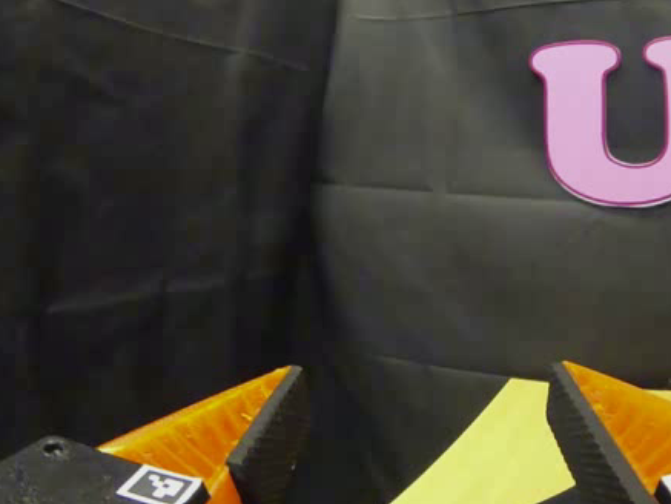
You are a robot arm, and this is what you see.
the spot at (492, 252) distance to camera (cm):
77.0
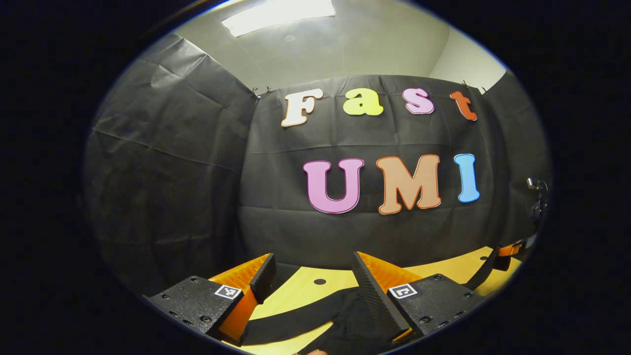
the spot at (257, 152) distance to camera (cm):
95.0
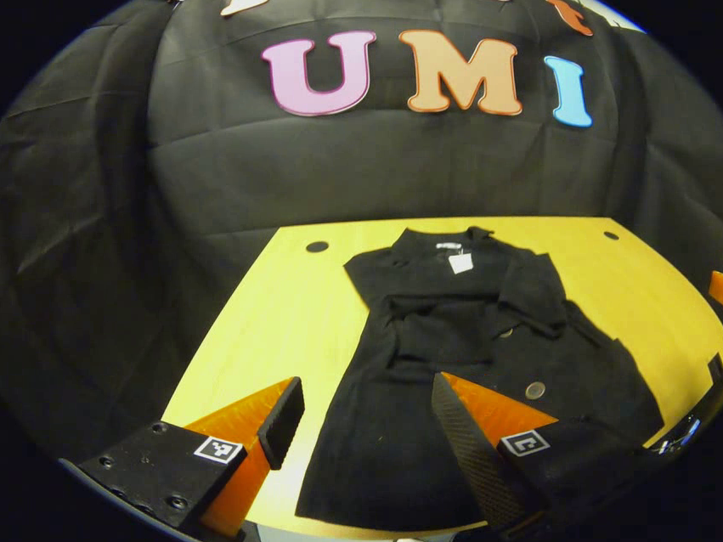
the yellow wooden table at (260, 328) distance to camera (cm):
36.9
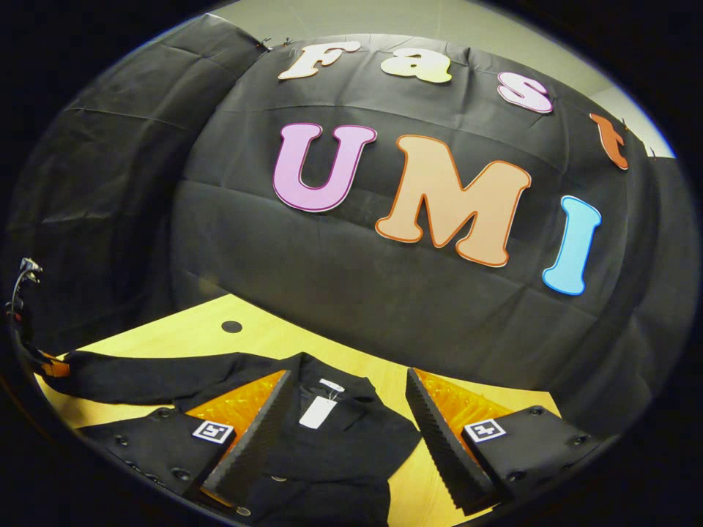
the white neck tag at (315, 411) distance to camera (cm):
34.0
